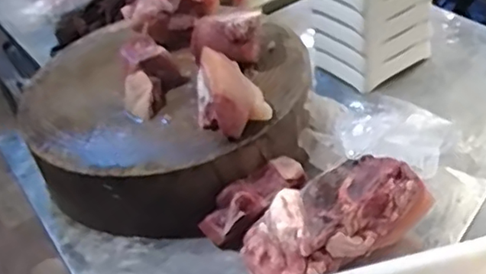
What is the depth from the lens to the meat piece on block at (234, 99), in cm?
71.4
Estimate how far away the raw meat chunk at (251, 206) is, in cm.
70.0
